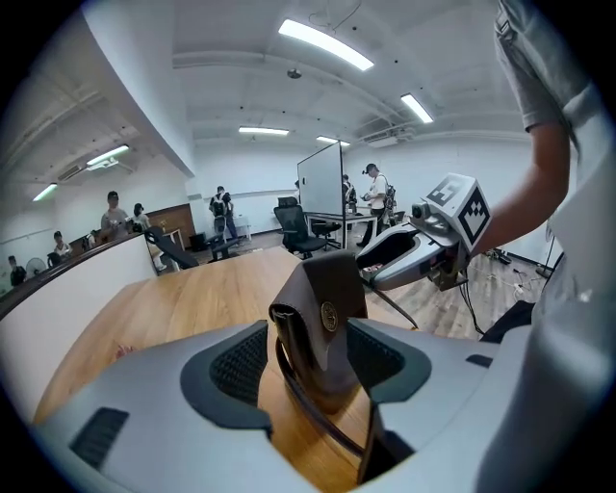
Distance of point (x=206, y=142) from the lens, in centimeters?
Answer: ~314.4 cm.
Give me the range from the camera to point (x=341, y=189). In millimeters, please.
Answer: ~1651 mm.
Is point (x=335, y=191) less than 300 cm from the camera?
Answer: Yes.
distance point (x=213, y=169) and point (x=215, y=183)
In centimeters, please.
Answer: ~41.5 cm.
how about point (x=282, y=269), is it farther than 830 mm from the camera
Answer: No.
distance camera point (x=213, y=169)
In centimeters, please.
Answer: ~356.1 cm.
